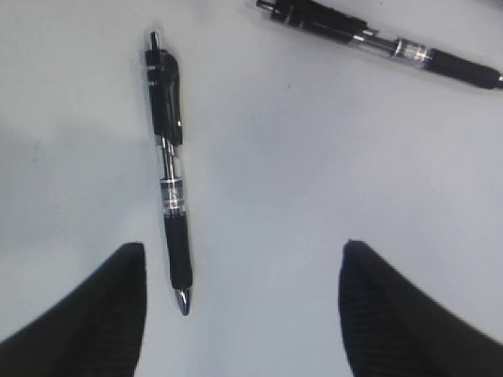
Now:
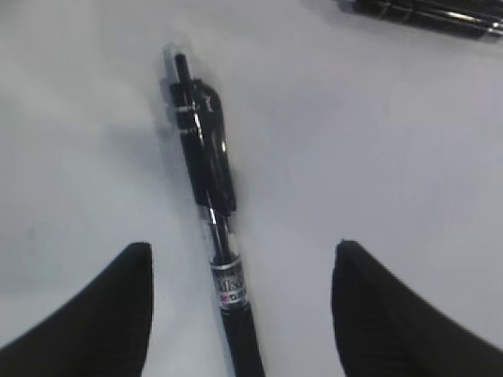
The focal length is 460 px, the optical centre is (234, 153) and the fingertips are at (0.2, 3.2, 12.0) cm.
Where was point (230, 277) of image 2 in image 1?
[173, 189]
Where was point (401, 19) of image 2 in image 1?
[298, 25]
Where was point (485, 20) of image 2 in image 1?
[352, 31]
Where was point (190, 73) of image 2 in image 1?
[159, 45]
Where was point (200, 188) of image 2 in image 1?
[158, 123]
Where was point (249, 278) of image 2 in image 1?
[187, 192]
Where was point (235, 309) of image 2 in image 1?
[174, 214]
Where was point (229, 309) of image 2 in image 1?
[170, 214]
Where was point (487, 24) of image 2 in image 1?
[353, 33]
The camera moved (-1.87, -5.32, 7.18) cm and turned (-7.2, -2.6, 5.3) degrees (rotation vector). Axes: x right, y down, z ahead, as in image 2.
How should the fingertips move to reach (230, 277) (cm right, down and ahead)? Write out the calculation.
Same point in image 1: (173, 189)
Lens distortion: small
Without the rotation = (173, 189) rotated by (7.2, 2.6, -5.3) degrees = (195, 136)
Disparity in y = 136 - 277 = -141 px
Pixels from centre = 136 - 153 = -17 px
Depth = (focal length × move down - pixels from centre × move ahead) / disparity = (460 × (-5.32) - (-17) × 7.18) / (-141) = (-2447.2 - (-122.06)) / (-141) = -2325.14 / (-141) = 16.5 cm
Right of the camera = (x - centre x) × depth / focal length = (230 - 234) × 16.5 / 460 = -0.1 cm
Down from the camera = (y - centre y) × depth / focal length = (277 - 153) × 16.5 / 460 = 4.4 cm
Offset = (right, down, depth) - fingertips = (-0.1, 4.4, 16.5) - (0.2, 3.2, 12.0) = (-0.3, 1.2, 4.5) cm
Would the fingertips close on that exact spot? no
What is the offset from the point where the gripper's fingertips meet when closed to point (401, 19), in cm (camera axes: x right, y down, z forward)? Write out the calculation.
Same point in image 1: (298, 25)
Lens distortion: small
Without the rotation = (298, 25) rotated by (7.2, 2.6, -5.3) degrees = (307, -48)
Disparity in x = 307 - 401 = -94 px
Pixels from centre = 307 - 234 = 73 px
Depth = (focal length × move right - pixels from centre × move ahead) / disparity = (460 × (-1.87) - 73 × 7.18) / (-94) = (-860.2 - 524.14) / (-94) = -1384.34 / (-94) = 14.7 cm
Right of the camera = (x - centre x) × depth / focal length = (401 - 234) × 14.7 / 460 = 5.3 cm
Down from the camera = (y - centre y) × depth / focal length = (19 - 153) × 14.7 / 460 = -4.3 cm
Offset = (right, down, depth) - fingertips = (5.3, -4.3, 14.7) - (0.2, 3.2, 12.0) = (5.1, -7.5, 2.7) cm
Would the fingertips close on that exact spot? no
